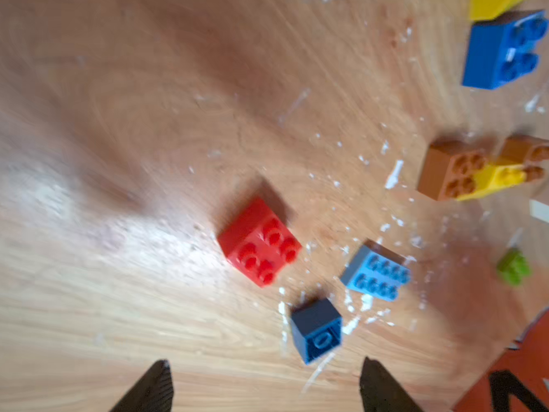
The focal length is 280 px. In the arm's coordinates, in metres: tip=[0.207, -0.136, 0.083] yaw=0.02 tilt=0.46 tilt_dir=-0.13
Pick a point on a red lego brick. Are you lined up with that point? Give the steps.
Red lego brick: pixel (257, 242)
Where the gripper would land: (206, 253)
Error right in the picture: about 0.021 m
Error up in the picture: about 0.013 m
Picture right, in the arm's axes = (cos(yaw), sin(yaw)) = (cos(0.02), sin(0.02)) = (1.000, 0.020)
Picture up, in the arm's axes = (-sin(yaw), cos(yaw)) = (-0.020, 1.000)
Move = error right * picture right + error up * picture up = 0.021 * (1.000, 0.020) + 0.013 * (-0.020, 1.000) = (0.021, 0.013) m
Target = tip + move = (0.207, -0.136) + (0.021, 0.013) = (0.228, -0.123) m
Length of the move = sqrt(0.021^2 + 0.013^2) = 0.025 m
Lined up (within 0.02 m)? 0.025 >= 0.02, so no
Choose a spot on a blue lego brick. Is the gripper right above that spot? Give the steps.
Blue lego brick: pixel (502, 58)
Where the gripper would land: (206, 253)
Error right in the picture: about 0.172 m
Error up in the picture: about 0.084 m
Picture right, in the arm's axes = (cos(yaw), sin(yaw)) = (cos(0.02), sin(0.02)) = (1.000, 0.020)
Picture up, in the arm's axes = (-sin(yaw), cos(yaw)) = (-0.020, 1.000)
Move = error right * picture right + error up * picture up = 0.172 * (1.000, 0.020) + 0.084 * (-0.020, 1.000) = (0.170, 0.087) m
Target = tip + move = (0.207, -0.136) + (0.170, 0.087) = (0.377, -0.049) m
Length of the move = sqrt(0.170^2 + 0.087^2) = 0.191 m
Lined up (within 0.02 m)? 0.191 >= 0.02, so no
